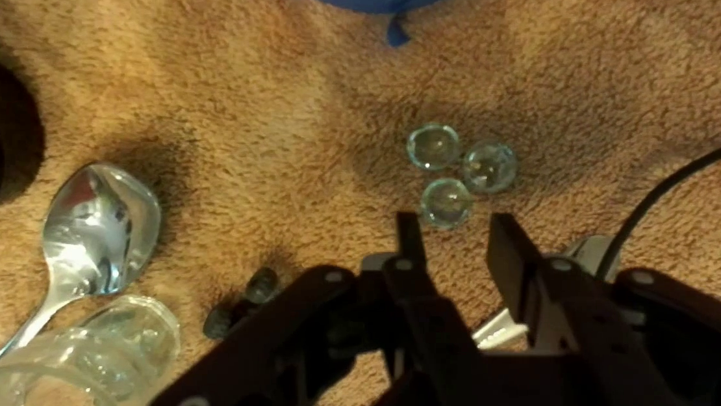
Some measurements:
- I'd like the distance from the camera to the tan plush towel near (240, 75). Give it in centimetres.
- Roughly 16.9 centimetres.
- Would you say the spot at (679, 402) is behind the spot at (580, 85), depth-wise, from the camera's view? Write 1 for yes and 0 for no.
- 0
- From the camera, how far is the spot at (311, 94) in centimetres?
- Roughly 17.0 centimetres.
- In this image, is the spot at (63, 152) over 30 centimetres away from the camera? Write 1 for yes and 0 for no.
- 0
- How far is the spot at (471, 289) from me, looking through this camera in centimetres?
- Roughly 19.0 centimetres.
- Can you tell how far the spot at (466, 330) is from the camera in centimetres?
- Roughly 9.4 centimetres.
